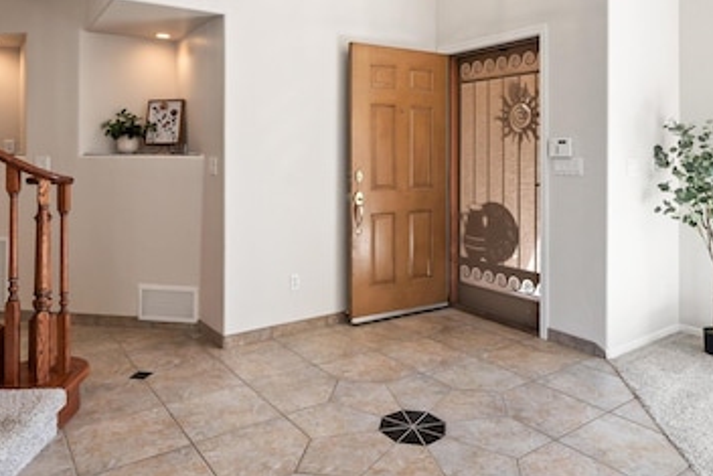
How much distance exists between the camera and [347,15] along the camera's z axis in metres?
3.99

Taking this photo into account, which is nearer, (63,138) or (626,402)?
(626,402)

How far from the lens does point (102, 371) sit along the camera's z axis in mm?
3422

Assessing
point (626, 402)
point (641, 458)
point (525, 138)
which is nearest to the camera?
point (641, 458)

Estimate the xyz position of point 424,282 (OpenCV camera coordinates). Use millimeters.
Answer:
(554, 334, 4486)

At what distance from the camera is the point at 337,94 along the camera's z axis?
4025 millimetres

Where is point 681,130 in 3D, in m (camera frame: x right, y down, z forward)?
(2.21, -0.74, 3.58)

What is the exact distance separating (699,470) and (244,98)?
3.18m

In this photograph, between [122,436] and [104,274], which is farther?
[104,274]

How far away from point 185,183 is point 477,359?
243cm

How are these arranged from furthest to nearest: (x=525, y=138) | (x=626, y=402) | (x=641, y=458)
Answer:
(x=525, y=138)
(x=626, y=402)
(x=641, y=458)

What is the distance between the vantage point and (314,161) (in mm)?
3997

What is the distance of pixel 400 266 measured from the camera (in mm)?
4343

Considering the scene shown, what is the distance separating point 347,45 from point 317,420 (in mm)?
2654

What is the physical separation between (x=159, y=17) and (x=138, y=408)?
2.49 metres

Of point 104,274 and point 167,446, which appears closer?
point 167,446

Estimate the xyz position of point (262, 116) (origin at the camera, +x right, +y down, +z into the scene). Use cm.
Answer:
(-66, -86, 373)

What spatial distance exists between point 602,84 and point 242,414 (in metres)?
2.86

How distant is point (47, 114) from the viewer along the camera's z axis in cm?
436

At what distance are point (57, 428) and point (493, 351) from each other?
2.50 meters

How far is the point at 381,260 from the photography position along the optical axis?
425cm

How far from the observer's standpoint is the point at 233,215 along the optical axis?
3.70m

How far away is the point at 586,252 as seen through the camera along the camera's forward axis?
3.55 m
